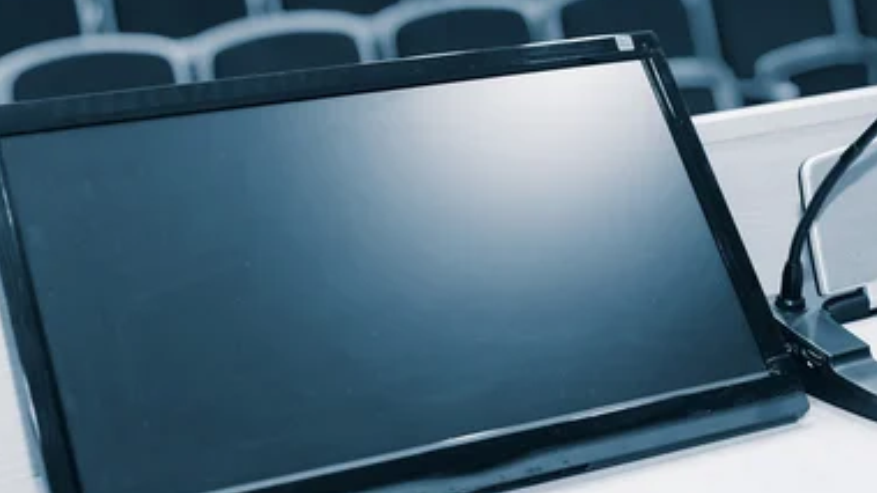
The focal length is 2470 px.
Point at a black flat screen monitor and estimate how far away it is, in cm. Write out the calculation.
Position in the image: (362, 292)
Edges: (15, 327), (743, 251)
Apparent span = √((743 - 15)² + (327 - 251)²) = 732 px
Actual span ≈ 49.5 cm
Distance from the camera = focal length · actual span / apparent span = 2470 · 49.5 / 732 = 167.0 cm
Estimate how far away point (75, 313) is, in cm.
159.5
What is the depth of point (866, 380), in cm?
176.8
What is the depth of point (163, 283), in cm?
162.5
